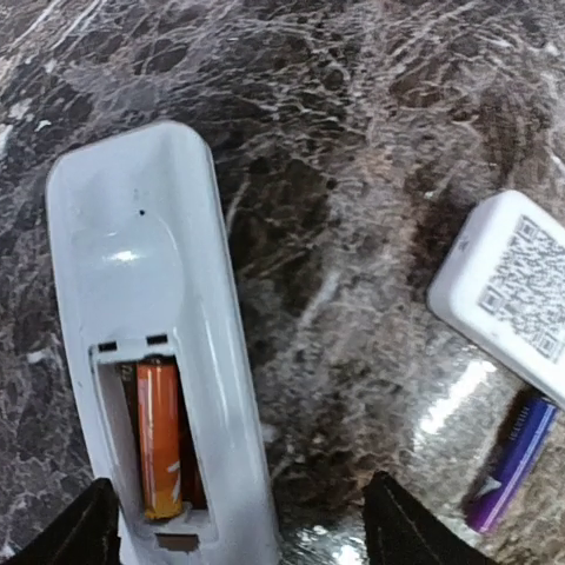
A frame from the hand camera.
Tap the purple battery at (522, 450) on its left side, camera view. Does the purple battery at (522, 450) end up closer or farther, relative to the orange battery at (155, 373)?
farther
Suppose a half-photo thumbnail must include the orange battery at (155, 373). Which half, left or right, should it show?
left
